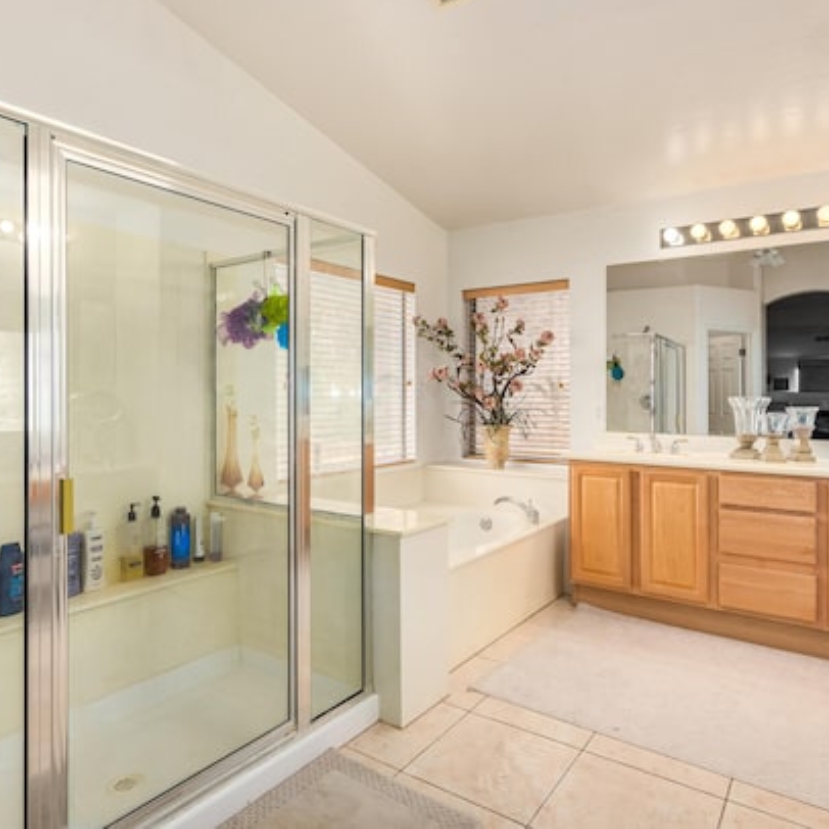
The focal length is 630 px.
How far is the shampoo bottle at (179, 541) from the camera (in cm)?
245.5
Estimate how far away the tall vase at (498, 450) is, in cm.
434.0
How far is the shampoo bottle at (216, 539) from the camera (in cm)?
248.8
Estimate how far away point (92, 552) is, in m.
2.109
